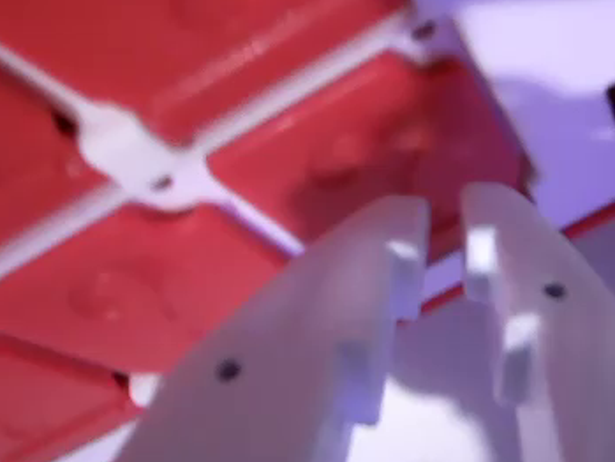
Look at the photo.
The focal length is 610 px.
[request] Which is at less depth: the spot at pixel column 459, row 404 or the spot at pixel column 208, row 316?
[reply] the spot at pixel column 208, row 316
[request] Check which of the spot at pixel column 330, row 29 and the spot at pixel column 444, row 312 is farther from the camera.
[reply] the spot at pixel column 444, row 312
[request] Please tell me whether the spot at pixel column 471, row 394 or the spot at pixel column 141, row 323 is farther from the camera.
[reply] the spot at pixel column 471, row 394
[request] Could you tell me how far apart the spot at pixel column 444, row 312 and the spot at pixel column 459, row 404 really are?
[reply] 17mm
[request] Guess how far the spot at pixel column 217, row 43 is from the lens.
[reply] 39mm
